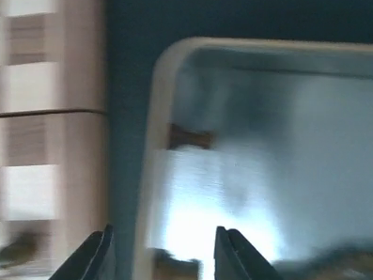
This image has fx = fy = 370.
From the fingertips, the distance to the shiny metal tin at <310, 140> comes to 14.0 cm.
